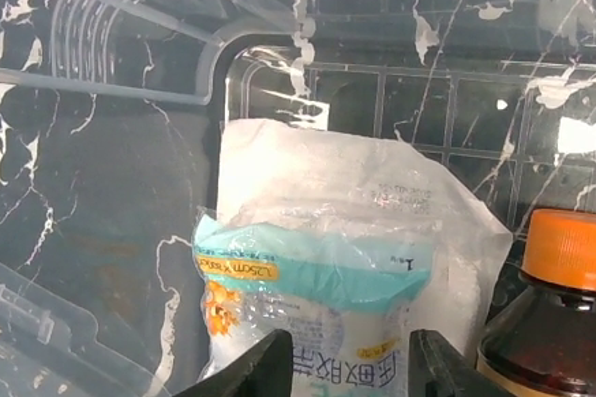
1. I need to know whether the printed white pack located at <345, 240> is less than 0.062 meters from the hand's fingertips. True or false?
True.
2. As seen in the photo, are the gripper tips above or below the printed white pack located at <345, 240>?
Below.
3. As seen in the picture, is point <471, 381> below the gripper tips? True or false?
True.
